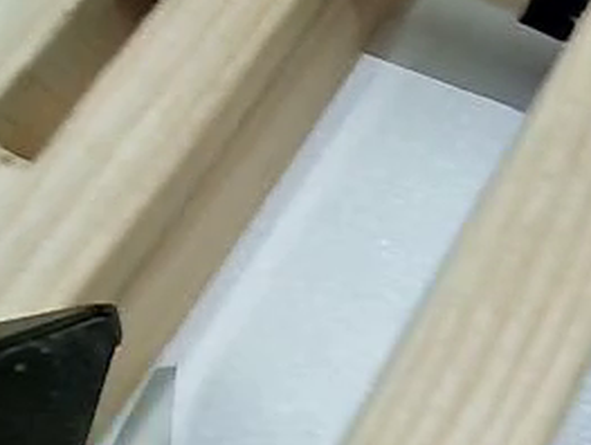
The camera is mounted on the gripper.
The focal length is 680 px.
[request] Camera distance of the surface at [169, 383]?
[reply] roughly 123 millimetres
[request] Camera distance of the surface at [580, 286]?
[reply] roughly 84 millimetres
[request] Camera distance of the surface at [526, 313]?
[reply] roughly 84 millimetres
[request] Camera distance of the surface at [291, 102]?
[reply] roughly 130 millimetres
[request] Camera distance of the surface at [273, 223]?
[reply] roughly 132 millimetres
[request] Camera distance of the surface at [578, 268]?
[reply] roughly 85 millimetres
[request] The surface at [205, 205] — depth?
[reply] roughly 122 millimetres
